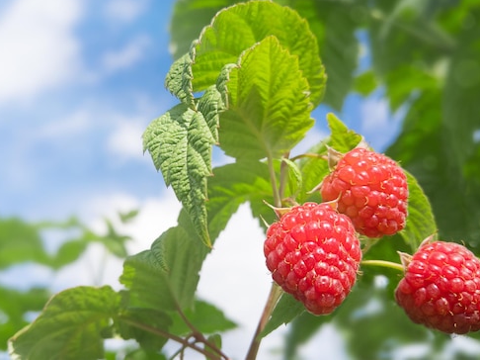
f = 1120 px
### Determine the physical width of the raspberry located at 313,255. In m, please. Use a full sentence.
The raspberry located at 313,255 has a width of 0.019 m.

### Any idea how far the raspberry leaf located at 185,156 is from the green stem located at 383,264? In m, please. Use a full sentence.
A straight line from the raspberry leaf located at 185,156 to the green stem located at 383,264 would be 0.052 m long.

